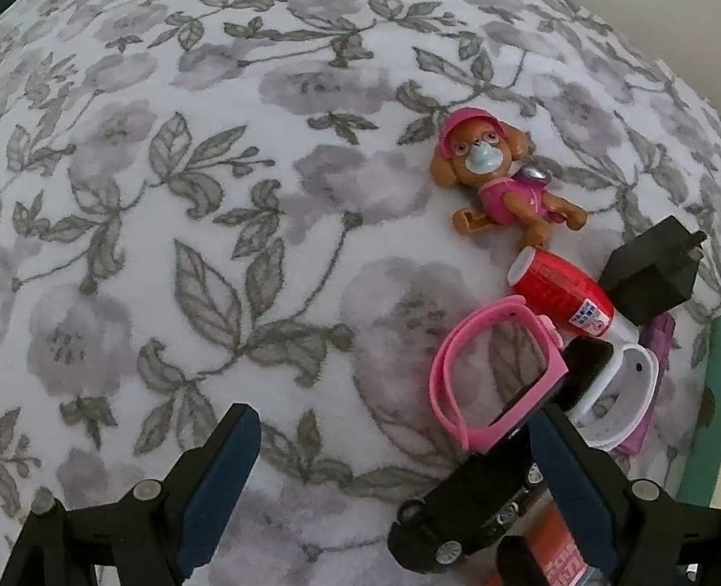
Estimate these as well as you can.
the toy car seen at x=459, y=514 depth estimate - 12.0 cm
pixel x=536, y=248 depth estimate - 16.2 cm
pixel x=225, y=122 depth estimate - 19.9 cm
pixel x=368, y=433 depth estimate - 15.5 cm
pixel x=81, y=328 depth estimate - 15.9 cm
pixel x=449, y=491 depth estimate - 12.9 cm
